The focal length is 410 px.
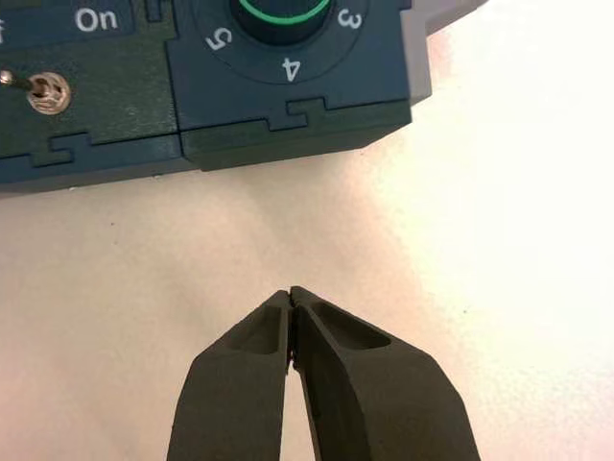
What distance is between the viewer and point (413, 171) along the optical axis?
273 millimetres

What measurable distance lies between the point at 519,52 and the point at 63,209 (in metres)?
0.309

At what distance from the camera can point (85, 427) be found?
25.0cm

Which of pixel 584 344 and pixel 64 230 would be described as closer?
pixel 64 230

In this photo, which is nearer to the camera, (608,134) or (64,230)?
(64,230)

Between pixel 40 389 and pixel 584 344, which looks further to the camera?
pixel 584 344

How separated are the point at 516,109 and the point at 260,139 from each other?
196 mm

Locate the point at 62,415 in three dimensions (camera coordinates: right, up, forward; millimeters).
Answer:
(-159, -121, 247)

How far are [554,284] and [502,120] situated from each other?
0.116 m

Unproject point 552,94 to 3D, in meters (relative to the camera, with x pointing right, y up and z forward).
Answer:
(0.159, 0.089, 0.284)

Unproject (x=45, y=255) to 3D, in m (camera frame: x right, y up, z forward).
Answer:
(-0.165, -0.016, 0.240)

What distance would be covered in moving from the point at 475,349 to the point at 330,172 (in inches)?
6.09

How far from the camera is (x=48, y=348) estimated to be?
0.244 meters

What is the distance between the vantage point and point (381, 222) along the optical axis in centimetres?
27.2

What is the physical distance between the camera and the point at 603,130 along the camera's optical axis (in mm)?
291

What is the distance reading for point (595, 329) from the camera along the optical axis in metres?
0.299

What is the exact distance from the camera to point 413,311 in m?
0.279

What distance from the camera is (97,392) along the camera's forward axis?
0.250 metres

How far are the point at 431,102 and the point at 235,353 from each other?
0.236 metres

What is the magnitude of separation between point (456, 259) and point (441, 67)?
0.125m

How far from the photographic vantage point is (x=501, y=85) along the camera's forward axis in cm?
27.8
